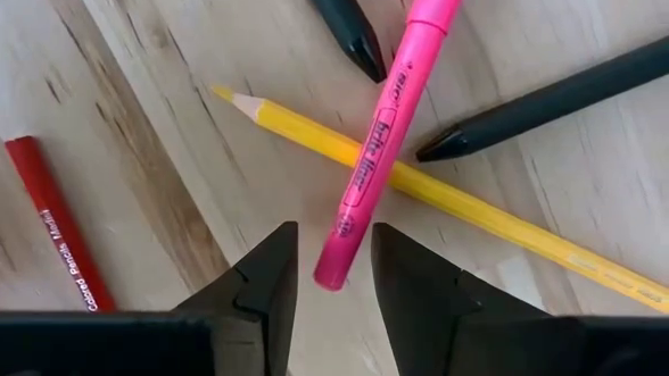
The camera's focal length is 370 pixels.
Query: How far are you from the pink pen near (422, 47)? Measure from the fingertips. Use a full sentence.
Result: The gap from the gripper tips to the pink pen near (422, 47) is around 5.7 centimeters.
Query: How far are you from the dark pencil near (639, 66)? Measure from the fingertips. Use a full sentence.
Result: The gap from the gripper tips to the dark pencil near (639, 66) is around 9.5 centimeters.
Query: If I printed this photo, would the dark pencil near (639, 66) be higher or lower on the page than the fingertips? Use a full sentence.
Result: In the photo, the dark pencil near (639, 66) appears higher than the fingertips.
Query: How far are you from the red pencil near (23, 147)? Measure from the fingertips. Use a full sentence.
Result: The gap from the gripper tips to the red pencil near (23, 147) is around 9.8 centimeters.
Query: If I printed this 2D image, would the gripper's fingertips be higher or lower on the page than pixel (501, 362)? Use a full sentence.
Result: The gripper's fingertips are higher in the 2D image.
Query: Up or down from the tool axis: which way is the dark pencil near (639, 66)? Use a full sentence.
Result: To aim directly at the dark pencil near (639, 66), the end effector must shift, in its own frame, up.
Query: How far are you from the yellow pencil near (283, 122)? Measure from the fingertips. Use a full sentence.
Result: The gap from the gripper tips to the yellow pencil near (283, 122) is around 3.9 centimeters.
